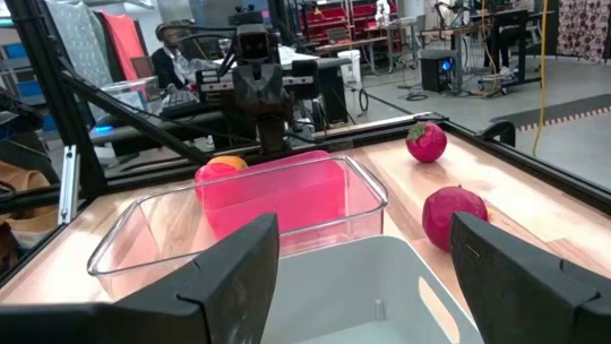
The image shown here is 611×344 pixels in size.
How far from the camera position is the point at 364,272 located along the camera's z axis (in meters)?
0.295

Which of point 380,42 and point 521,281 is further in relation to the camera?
point 380,42

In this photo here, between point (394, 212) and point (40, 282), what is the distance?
45.8cm

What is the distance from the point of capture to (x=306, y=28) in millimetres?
4811

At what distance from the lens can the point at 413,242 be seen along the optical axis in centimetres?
41.1

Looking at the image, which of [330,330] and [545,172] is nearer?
[330,330]

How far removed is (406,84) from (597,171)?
2931 mm

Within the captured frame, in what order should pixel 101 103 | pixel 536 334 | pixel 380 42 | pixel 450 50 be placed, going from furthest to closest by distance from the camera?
pixel 380 42 → pixel 450 50 → pixel 101 103 → pixel 536 334

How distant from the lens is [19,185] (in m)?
1.244

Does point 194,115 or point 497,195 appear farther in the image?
point 194,115

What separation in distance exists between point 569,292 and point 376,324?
270 mm

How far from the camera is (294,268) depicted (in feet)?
0.936

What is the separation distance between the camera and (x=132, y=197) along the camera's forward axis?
2.325 ft

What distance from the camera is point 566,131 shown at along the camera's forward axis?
3087mm

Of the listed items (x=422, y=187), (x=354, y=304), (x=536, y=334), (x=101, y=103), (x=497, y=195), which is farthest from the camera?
(x=101, y=103)

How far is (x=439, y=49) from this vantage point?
460.8cm

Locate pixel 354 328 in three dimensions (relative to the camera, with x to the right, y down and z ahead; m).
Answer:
(0.042, 0.132, 0.307)

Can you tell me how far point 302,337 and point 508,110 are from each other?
13.147ft

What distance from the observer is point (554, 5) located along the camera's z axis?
5046 mm

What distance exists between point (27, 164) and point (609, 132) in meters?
3.867

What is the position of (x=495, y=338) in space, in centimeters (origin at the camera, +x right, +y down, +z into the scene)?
(4.3, 3.8, 8.0)

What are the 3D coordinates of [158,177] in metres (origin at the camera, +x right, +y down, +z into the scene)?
(-0.292, 0.010, 0.752)

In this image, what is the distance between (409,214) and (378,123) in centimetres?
41.0
